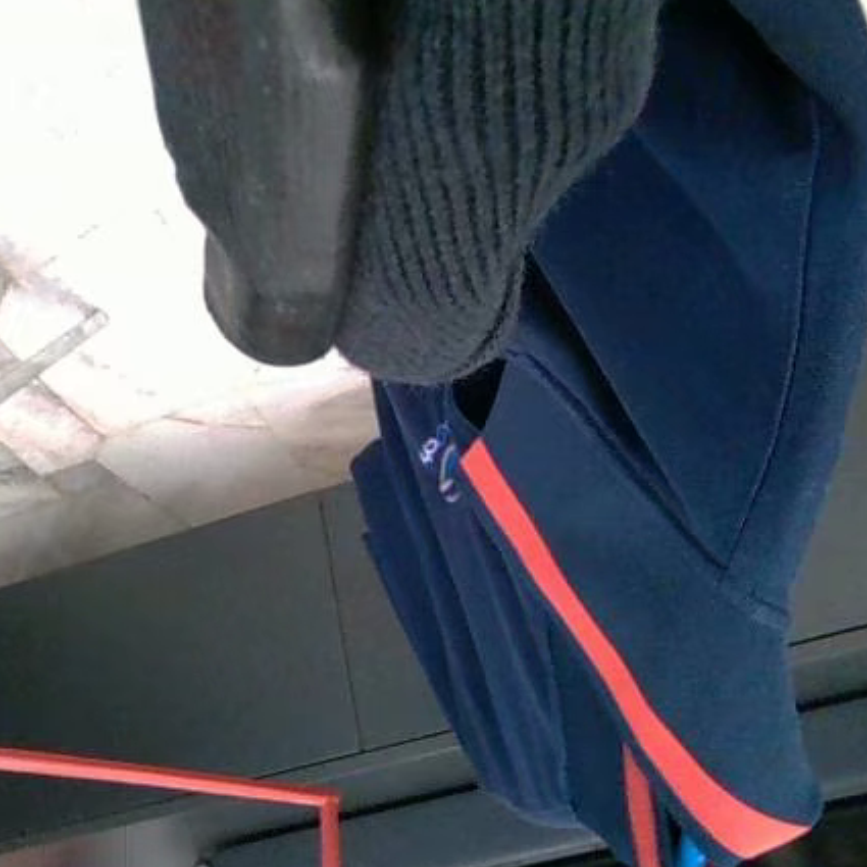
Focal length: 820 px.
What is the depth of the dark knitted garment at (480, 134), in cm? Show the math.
Actual span ≈ 2.0 cm
Edges: (376, 111), (595, 160)
Apparent span = √((595 − 376)² + (160 − 111)²) = 224 px
Distance from the camera = focal length × actual span ÷ apparent span = 820 × 2.0 ÷ 224 = 7.3 cm
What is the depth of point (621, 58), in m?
0.07
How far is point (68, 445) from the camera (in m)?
1.20
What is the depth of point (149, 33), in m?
0.08
